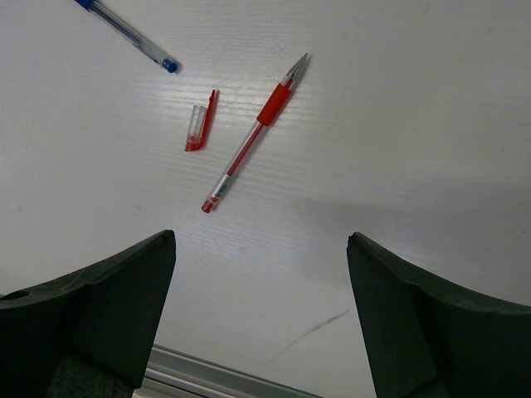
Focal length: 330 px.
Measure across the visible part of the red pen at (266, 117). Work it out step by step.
Actual size: about 13.6 cm
Opposite edges: (206, 211), (307, 55)
Apparent size = sqrt((307 - 206)^2 + (211 - 55)^2) = 186 px
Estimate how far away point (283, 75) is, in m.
0.222
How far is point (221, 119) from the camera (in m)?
0.242
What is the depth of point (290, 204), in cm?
24.1
